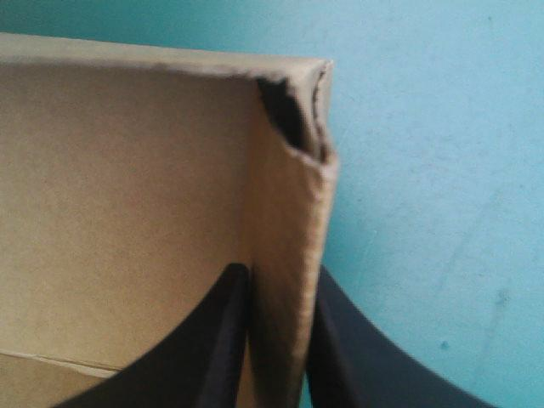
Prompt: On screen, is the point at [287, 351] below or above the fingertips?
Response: below

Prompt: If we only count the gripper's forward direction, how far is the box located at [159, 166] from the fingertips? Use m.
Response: about 0.069 m

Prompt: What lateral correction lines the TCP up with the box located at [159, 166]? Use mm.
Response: left 50 mm

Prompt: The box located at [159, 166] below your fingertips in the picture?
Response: no

